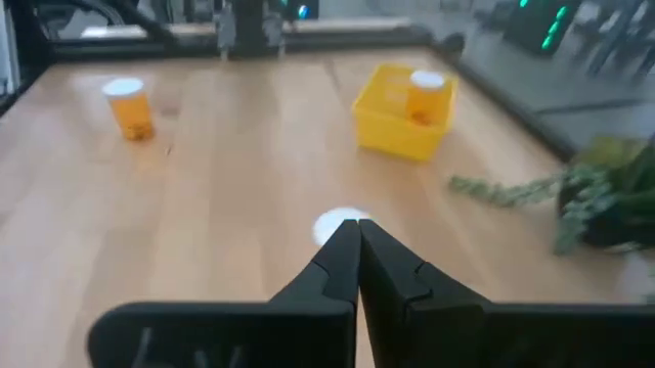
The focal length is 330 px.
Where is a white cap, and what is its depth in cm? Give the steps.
Location: (124, 87)
Edges: (102, 88), (142, 88)
Size in pixels = 142 − 102 = 40 px
Physical size ≈ 4.5 cm
Depth = focal length × physical size ÷ size in pixels = 330 × 4.5 ÷ 40 = 37.1 cm
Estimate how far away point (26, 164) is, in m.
0.373
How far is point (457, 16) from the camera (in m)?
3.848
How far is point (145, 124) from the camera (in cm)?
41.0
